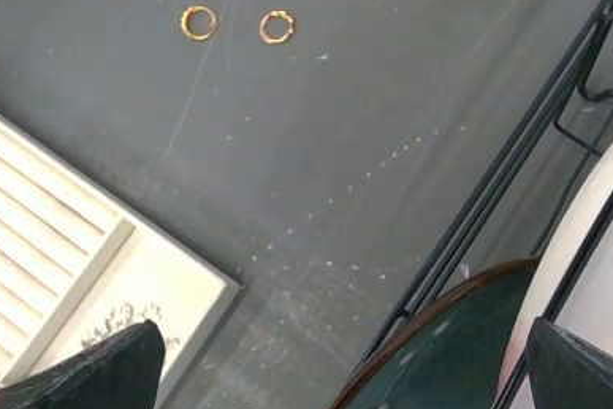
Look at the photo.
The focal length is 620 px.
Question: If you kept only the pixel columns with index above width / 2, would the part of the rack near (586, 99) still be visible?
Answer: Yes.

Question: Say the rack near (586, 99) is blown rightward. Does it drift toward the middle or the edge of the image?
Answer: The edge.

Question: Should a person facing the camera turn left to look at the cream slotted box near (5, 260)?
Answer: No.

